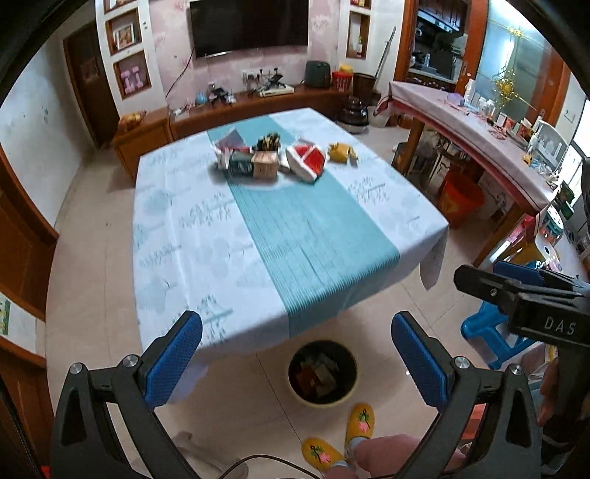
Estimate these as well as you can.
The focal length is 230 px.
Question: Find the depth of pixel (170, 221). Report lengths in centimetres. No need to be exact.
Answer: Somewhere near 42 cm.

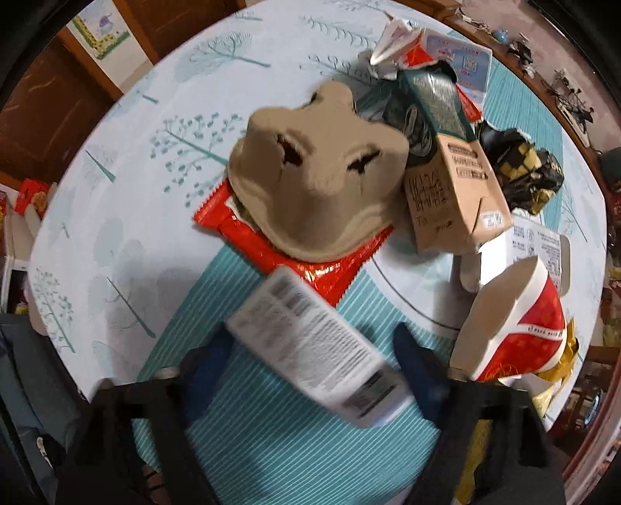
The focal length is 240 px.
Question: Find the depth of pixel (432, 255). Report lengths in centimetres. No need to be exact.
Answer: Somewhere near 13 cm.

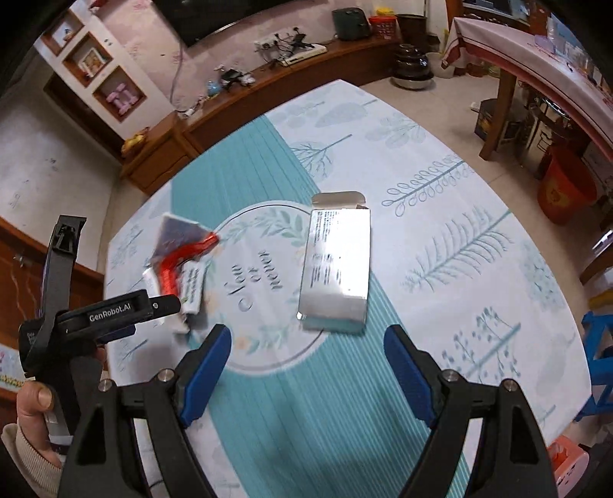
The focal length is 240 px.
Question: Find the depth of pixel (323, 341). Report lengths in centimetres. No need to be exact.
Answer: Somewhere near 21 cm.

